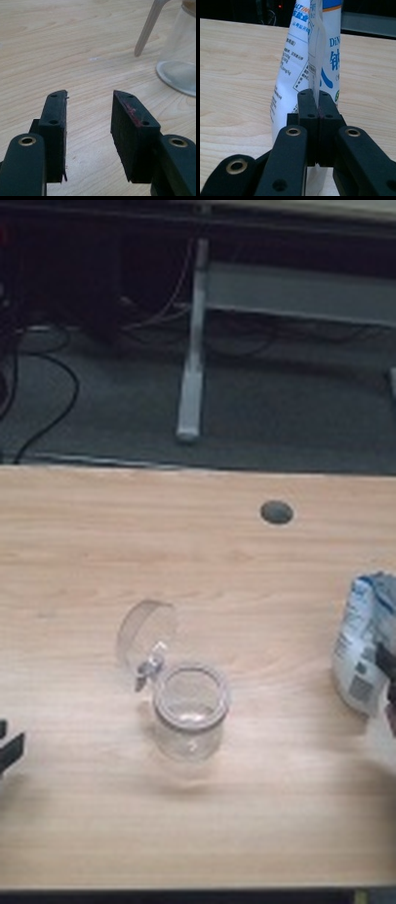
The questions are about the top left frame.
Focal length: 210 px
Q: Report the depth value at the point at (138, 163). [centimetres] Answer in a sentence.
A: The distance from the camera to the point at (138, 163) is 8.0cm.
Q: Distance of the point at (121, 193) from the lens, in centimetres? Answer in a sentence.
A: From the viewpoint of this photo, the point at (121, 193) is 14.1cm away.
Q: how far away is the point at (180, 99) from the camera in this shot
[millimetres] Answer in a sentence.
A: In camera coordinates, the point at (180, 99) has a depth of 230mm.
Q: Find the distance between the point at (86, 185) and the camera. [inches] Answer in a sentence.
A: The point at (86, 185) has a depth from the camera of 5.5in.
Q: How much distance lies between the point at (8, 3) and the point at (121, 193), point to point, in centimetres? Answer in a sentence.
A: The distance from the point at (8, 3) to the point at (121, 193) is 35.8cm.
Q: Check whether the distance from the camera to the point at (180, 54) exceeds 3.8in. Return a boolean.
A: True
